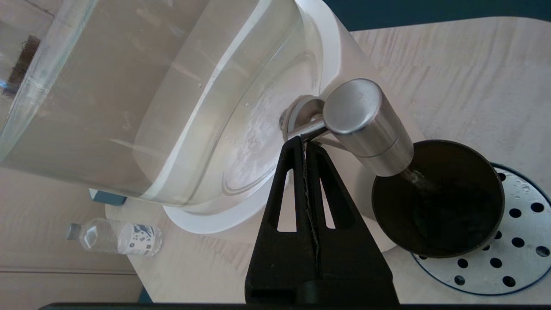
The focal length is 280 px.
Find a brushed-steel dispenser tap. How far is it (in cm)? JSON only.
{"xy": [366, 125], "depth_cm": 9.9}
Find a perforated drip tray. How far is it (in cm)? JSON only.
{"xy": [516, 240], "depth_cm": 22.5}
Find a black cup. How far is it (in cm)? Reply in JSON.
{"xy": [438, 198], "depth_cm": 18.1}
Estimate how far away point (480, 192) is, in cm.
16.5
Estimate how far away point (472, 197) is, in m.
0.167
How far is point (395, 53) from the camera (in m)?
0.417
